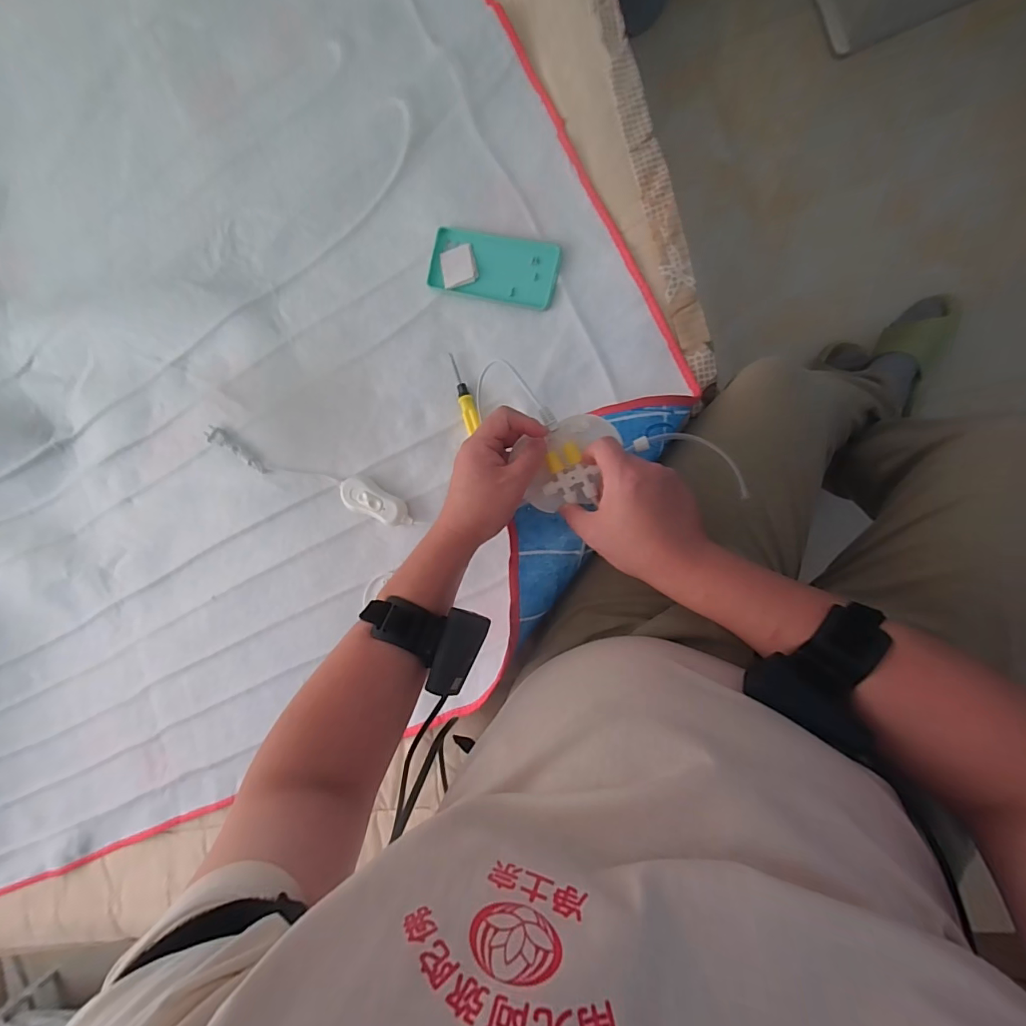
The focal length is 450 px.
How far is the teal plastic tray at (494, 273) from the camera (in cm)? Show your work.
Edges: (431, 253), (558, 277)
Real span ≈ 15.6 cm
Span in the image = sqrt((558 - 431)^2 + (277 - 253)^2) = 129 px
Depth = focal length * real span / span in the image = 450 * 15.6 / 129 = 54.4 cm
